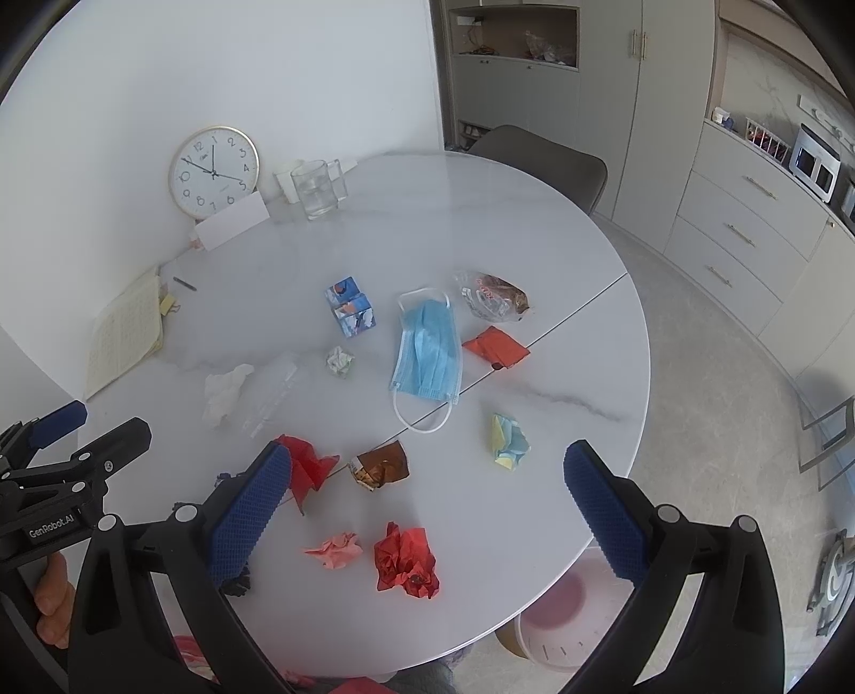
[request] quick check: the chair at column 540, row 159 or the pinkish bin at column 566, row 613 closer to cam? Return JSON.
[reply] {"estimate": "pinkish bin"}
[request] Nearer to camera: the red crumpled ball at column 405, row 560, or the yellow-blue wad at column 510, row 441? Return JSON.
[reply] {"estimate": "red crumpled ball"}
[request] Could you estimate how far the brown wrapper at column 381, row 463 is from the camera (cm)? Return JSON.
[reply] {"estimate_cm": 33.6}
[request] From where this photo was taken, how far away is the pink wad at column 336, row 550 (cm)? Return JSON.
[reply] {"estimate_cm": 28.5}
